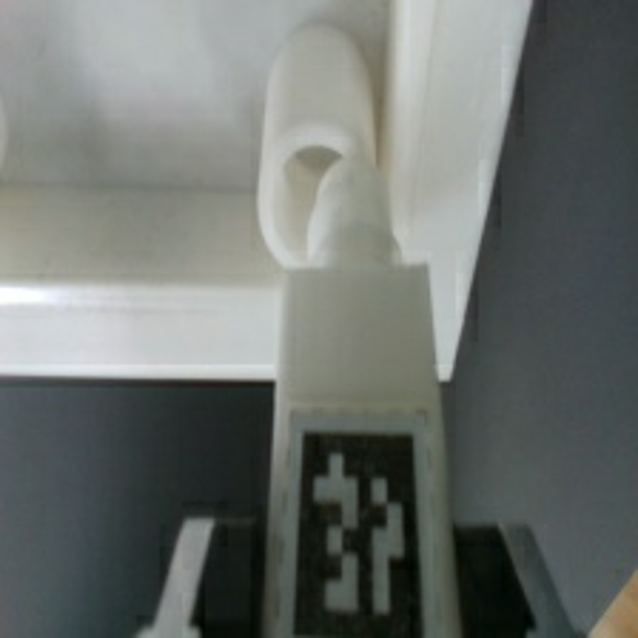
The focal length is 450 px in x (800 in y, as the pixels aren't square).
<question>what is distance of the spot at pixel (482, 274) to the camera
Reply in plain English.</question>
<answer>About 17.5 cm.</answer>
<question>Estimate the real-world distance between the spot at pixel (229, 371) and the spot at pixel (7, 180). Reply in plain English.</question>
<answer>My estimate is 8.3 cm.</answer>
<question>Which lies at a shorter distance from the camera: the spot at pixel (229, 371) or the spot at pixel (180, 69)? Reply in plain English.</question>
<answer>The spot at pixel (180, 69) is nearer.</answer>
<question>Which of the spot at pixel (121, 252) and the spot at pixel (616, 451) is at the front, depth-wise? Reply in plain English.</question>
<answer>Going with the spot at pixel (121, 252).</answer>
